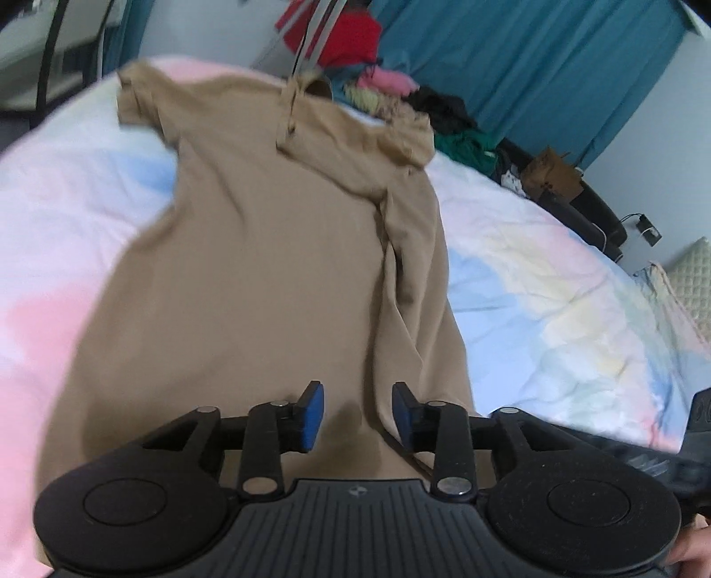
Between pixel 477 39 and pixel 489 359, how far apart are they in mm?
1673

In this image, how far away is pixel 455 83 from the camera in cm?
136.2

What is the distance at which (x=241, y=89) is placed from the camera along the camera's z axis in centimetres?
38.4

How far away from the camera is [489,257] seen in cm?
44.0

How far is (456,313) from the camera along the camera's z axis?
329 mm

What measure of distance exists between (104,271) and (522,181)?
6.250 ft

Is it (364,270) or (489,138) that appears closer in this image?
(364,270)

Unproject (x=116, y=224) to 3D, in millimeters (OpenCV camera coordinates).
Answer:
(-184, -64, 196)

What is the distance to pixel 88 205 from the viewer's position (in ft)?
0.62

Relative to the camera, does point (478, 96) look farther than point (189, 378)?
Yes

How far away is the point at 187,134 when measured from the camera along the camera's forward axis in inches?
10.82

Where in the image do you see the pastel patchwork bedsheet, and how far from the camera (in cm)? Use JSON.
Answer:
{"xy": [556, 303], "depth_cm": 47.0}

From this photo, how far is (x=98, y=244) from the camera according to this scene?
0.18 meters

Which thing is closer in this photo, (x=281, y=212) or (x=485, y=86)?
(x=281, y=212)

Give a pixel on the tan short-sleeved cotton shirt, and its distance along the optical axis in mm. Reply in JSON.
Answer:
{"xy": [267, 276], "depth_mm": 227}

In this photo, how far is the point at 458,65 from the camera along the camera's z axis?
4.192 ft

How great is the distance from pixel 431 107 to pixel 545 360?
1.23 m

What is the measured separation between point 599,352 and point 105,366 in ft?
2.09

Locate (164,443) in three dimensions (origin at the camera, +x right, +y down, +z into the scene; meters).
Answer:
(-0.055, 0.038, 0.076)
